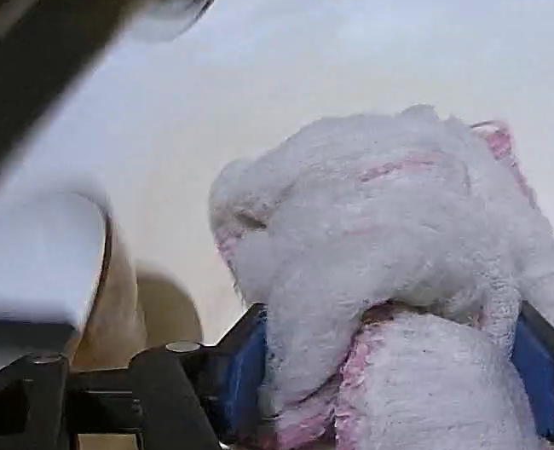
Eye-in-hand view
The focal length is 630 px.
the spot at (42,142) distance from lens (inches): 15.2
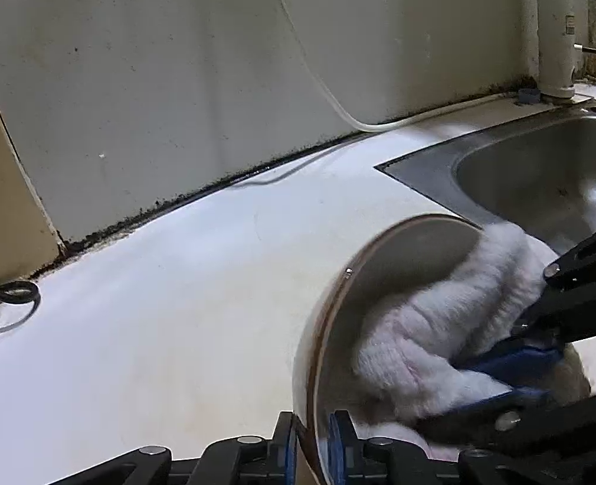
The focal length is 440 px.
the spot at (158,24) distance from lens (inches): 13.6
